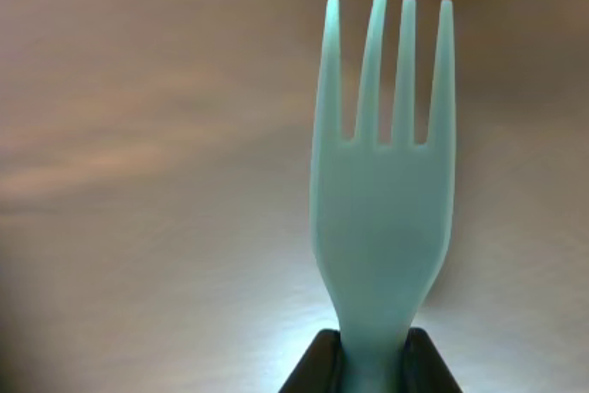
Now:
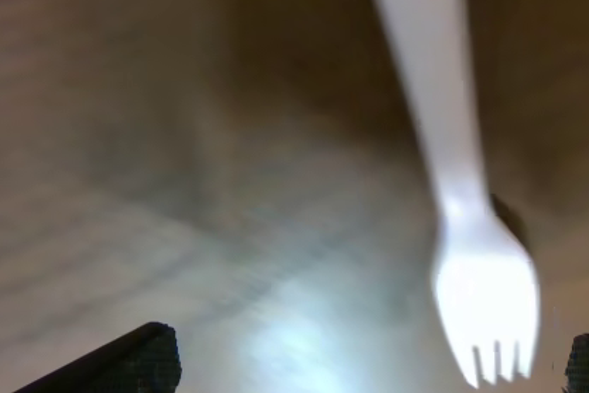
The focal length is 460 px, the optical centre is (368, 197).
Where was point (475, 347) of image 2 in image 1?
out of view
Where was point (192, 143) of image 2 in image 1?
out of view
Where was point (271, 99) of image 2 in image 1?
out of view
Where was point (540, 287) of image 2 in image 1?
out of view
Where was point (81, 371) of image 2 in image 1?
on the gripper
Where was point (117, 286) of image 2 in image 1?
out of view
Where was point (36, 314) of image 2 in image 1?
out of view
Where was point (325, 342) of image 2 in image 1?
out of view
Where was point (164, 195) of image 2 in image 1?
out of view
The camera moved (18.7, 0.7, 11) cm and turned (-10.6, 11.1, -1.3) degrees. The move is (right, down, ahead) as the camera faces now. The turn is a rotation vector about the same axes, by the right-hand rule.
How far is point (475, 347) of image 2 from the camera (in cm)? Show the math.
Same point in image 1: out of view, so can't triangulate
Depth by eye ≈ 13.3 cm
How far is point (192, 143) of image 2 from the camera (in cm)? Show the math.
Same point in image 1: out of view, so can't triangulate
Depth by eye ≈ 11.2 cm
